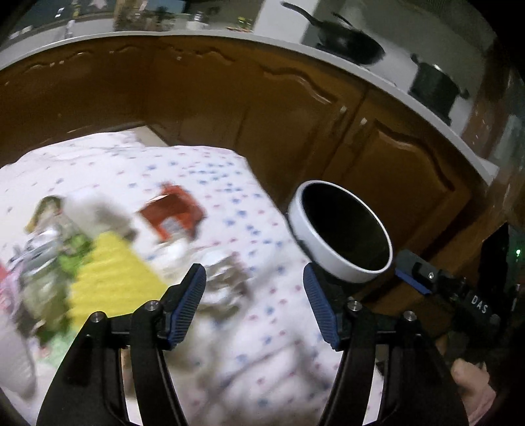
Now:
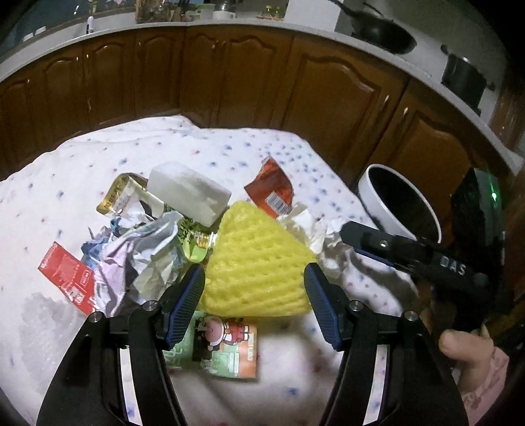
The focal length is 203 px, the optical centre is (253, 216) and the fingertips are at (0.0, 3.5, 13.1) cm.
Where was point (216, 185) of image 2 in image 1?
[118, 210]
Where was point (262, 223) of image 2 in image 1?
[119, 257]
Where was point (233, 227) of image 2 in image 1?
[94, 259]
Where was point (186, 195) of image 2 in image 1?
[85, 220]
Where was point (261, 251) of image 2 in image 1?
[108, 285]
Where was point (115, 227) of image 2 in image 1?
[27, 247]
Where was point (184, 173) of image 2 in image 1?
[90, 199]
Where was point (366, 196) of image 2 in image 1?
[294, 217]
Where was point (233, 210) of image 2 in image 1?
[99, 241]
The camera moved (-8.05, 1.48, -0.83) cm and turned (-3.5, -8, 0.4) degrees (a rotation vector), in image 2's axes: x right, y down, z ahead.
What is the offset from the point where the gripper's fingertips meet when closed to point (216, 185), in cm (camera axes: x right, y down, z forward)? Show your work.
Same point in image 1: (118, 210)
Lens distortion: too large to triangulate
Estimated depth ≈ 21.1 cm
Right of the camera = (x − centre x) × depth ÷ focal length = (216 − 253) × 21.1 ÷ 203 = -3.8 cm
Down from the camera = (y − centre y) × depth ÷ focal length = (185 − 216) × 21.1 ÷ 203 = -3.2 cm
Offset = (right, down, depth) − fingertips = (-3.8, -3.2, 21.1) − (0.0, 3.5, 13.1) = (-3.8, -6.7, 8.0) cm
Between the fingers? no
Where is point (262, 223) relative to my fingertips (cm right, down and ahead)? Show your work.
Same point in image 1: (119, 257)
Lens distortion: too large to triangulate
Estimated depth ≈ 13.0 cm
Right of the camera = (x − centre x) × depth ÷ focal length = (262 − 253) × 13.0 ÷ 203 = 0.6 cm
Down from the camera = (y − centre y) × depth ÷ focal length = (223 − 216) × 13.0 ÷ 203 = 0.4 cm
Offset = (right, down, depth) − fingertips = (0.6, 0.4, 13.0) − (0.0, 3.5, 13.1) = (0.6, -3.1, -0.1) cm
Between the fingers? no
